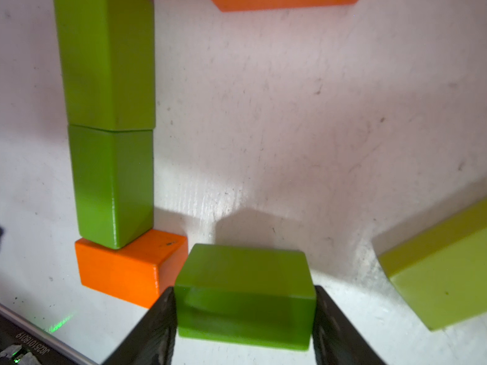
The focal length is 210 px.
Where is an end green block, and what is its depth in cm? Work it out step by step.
Pixel: (112, 157)
Edge pixels: (110, 132), (113, 248)
Apparent span = √((113 − 110)² + (248 − 132)²) = 116 px
Physical span ≈ 6.1 cm
Distance from the camera = focal length × physical span ÷ apparent span = 210 × 6.1 ÷ 116 = 11.0 cm
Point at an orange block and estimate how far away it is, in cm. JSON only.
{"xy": [133, 273], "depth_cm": 11.8}
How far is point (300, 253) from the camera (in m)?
0.113
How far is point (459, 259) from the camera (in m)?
0.081
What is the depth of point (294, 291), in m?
0.089
